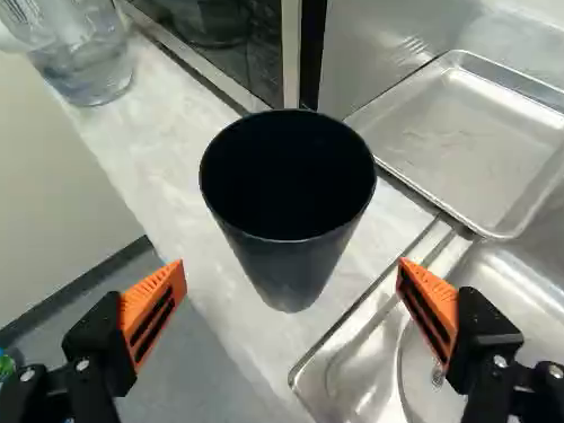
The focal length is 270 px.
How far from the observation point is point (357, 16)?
0.243 meters

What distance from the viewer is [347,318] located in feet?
0.825

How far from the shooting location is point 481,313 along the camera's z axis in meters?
0.116

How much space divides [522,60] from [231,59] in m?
0.467

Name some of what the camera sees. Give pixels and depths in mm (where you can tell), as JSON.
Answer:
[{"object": "water pitcher", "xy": [80, 36]}, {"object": "black cup", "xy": [291, 250], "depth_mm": 119}, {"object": "shallow metal tray", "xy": [472, 132], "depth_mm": 377}]

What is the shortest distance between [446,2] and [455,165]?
21.9 centimetres

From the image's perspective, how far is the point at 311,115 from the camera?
0.510 feet

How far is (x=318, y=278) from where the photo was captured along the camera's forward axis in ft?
0.563

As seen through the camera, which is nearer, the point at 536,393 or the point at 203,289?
the point at 536,393

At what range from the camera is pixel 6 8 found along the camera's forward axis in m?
0.251

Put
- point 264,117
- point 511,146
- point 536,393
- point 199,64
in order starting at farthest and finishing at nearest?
point 199,64
point 511,146
point 264,117
point 536,393

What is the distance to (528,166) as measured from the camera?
335 mm

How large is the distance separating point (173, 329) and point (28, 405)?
1.074m

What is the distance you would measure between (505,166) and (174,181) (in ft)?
1.415

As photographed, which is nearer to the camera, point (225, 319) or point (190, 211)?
point (225, 319)

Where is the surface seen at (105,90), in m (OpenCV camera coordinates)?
(-0.278, -0.190, 0.422)

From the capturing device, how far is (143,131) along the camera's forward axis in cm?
39.8

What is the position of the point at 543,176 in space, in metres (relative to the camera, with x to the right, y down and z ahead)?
(0.317, -0.042, 0.311)
